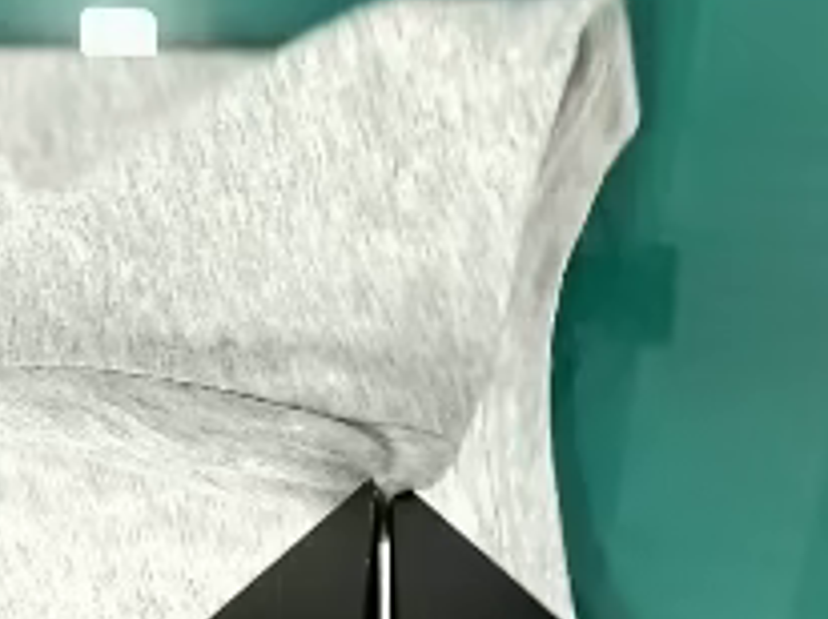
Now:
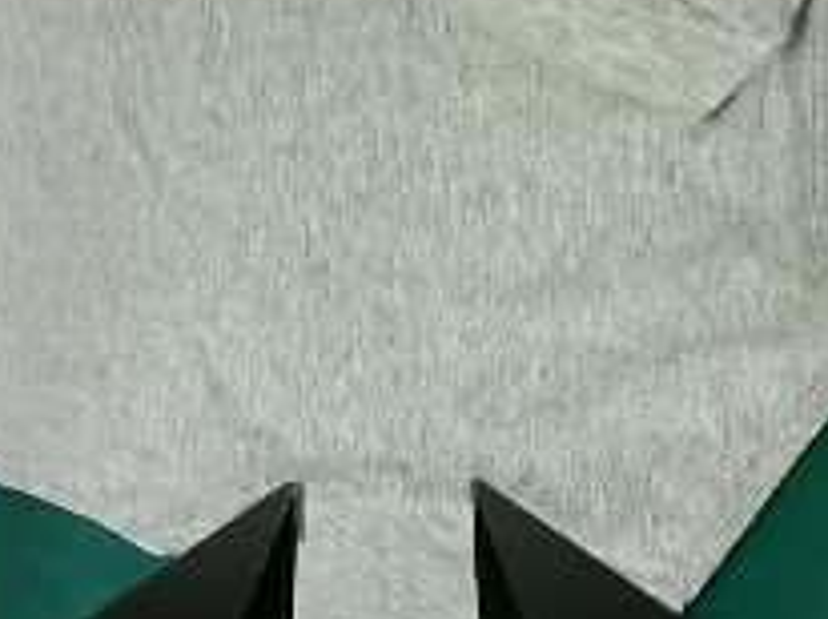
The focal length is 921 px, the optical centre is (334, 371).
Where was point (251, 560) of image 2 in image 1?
on the gripper
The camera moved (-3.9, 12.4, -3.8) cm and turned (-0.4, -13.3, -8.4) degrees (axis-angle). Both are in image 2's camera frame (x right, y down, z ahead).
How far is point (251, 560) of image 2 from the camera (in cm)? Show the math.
Same point in image 1: it moves with the camera, so can't triangulate
Depth by eye ~ 13.0 cm
